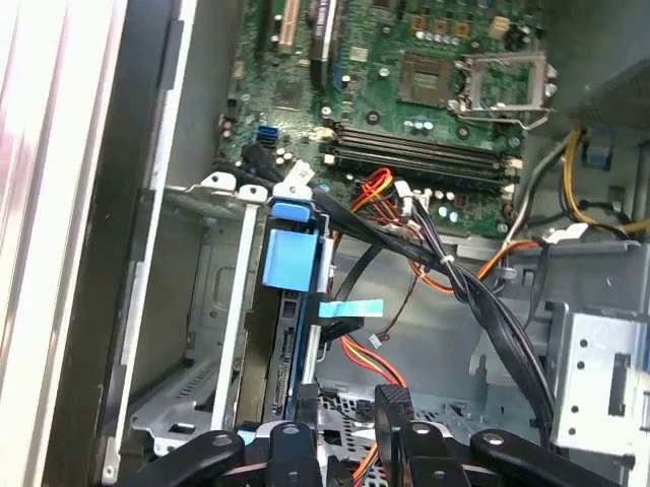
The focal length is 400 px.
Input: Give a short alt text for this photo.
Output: Inside of an open computer case
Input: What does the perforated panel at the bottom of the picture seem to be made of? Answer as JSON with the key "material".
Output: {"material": "metal"}
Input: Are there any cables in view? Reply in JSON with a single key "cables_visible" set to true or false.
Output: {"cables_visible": true}
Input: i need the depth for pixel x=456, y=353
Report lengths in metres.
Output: Depth: 0.340 m.
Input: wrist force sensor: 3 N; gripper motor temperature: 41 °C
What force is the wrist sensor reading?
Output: 3 N
